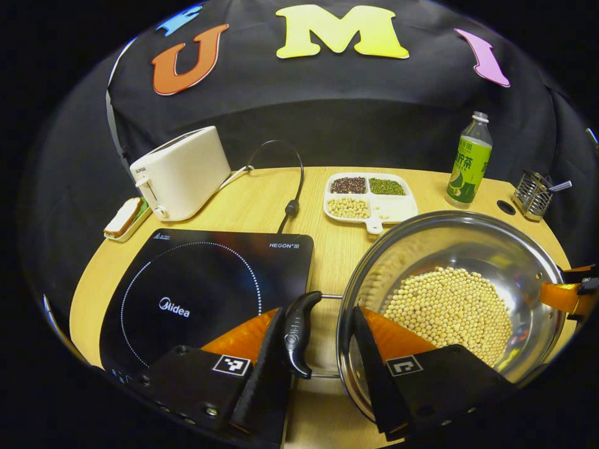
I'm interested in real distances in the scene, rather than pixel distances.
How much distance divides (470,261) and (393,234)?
0.131 m

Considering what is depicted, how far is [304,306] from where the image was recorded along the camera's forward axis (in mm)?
138

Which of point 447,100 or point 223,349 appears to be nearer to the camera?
point 223,349

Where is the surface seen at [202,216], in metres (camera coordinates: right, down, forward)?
(-0.205, -0.019, 0.385)

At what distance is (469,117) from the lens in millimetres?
330

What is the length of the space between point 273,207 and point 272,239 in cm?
15.1

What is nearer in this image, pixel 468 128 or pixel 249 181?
pixel 468 128

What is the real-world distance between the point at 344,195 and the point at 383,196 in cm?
7.2

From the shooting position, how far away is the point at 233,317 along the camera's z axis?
155 millimetres

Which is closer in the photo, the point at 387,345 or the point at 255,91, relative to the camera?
the point at 387,345

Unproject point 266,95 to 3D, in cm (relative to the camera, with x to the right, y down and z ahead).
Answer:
(-10.3, -39.7, 43.0)

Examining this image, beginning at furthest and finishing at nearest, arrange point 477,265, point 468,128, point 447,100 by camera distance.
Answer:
point 447,100 > point 468,128 > point 477,265

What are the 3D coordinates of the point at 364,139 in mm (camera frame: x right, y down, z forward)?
(170, -269, 482)

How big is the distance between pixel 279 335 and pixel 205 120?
0.650 meters

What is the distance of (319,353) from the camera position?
0.531 ft

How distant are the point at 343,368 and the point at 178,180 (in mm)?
400

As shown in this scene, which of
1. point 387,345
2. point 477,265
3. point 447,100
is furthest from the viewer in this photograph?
point 447,100

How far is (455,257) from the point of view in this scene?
0.611 ft

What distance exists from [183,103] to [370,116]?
0.579 m

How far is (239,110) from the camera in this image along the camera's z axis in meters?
0.465

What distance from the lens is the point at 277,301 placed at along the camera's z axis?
167mm

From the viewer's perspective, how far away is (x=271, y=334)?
0.103 metres

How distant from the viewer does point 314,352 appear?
164 mm
